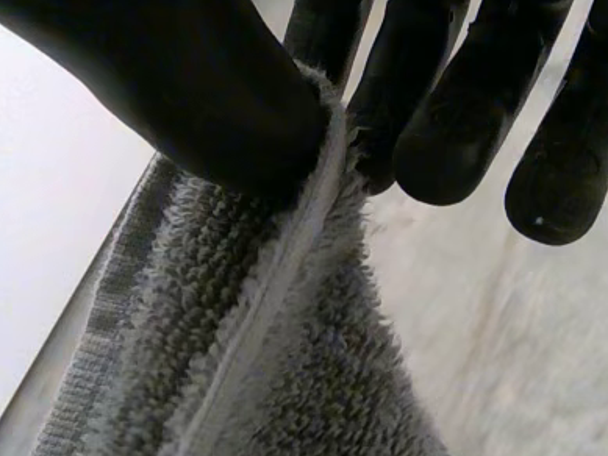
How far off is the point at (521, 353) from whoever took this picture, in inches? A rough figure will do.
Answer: Approximately 26 inches.
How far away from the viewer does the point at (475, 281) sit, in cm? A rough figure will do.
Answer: Approximately 71 centimetres.
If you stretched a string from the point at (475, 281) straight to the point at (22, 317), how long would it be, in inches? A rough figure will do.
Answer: Around 23 inches.
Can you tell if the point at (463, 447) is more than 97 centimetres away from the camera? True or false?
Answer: false
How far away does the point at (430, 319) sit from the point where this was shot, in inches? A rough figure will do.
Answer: Depth: 28 inches.
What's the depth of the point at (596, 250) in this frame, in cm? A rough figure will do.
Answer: Depth: 68 centimetres.
